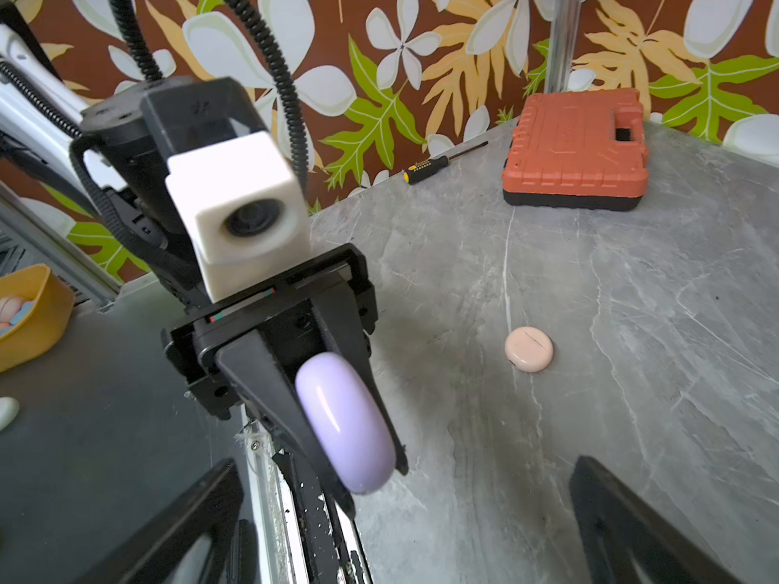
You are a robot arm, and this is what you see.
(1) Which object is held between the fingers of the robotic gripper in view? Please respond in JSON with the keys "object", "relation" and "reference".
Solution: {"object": "glossy lavender oblong object", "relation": "between", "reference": "gripper fingers"}
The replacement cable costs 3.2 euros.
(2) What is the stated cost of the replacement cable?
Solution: The replacement cable costs 3.2 euros.
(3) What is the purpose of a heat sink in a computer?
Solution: A heat sink draws heat away from components such as the processor and disperses it.
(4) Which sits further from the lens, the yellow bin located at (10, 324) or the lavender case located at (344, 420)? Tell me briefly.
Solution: The yellow bin is further away.
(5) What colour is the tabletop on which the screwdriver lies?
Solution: Marbled grey.
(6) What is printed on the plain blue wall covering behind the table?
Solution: It is brown, with flowers and leaves.
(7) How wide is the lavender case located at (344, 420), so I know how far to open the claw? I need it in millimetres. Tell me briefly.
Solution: About 23 mm.
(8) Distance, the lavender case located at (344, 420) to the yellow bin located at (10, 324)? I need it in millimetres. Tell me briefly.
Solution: 741 mm or so.
